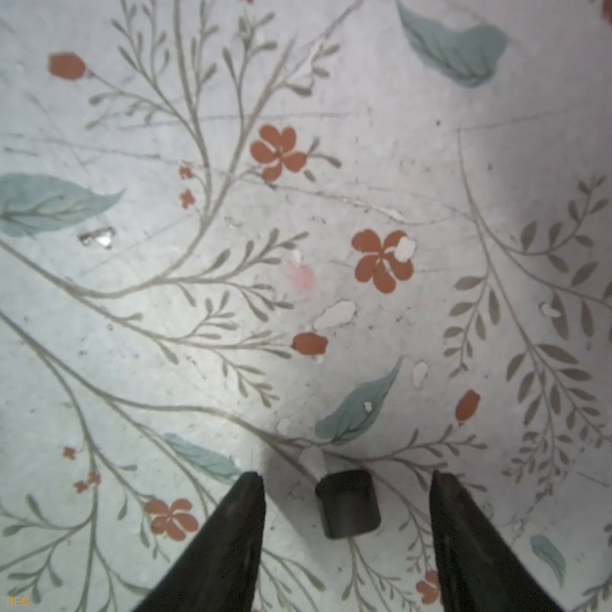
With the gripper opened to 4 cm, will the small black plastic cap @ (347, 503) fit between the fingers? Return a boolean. true
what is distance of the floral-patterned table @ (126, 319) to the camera ~9.1 cm
